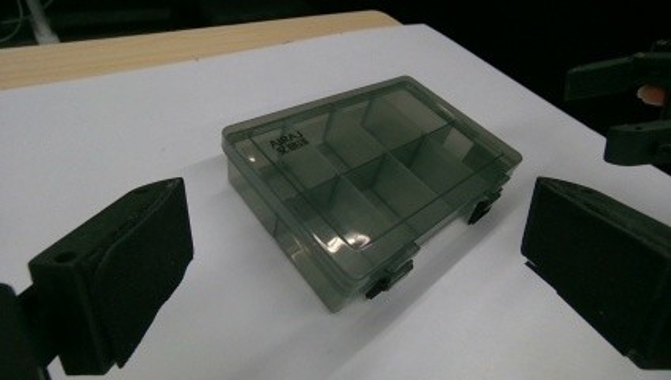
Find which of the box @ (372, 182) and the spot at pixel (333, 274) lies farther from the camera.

The box @ (372, 182).

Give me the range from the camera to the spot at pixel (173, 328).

18.0 centimeters.

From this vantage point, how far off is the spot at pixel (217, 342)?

18.0 centimeters.

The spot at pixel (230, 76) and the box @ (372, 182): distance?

18.6 centimeters.

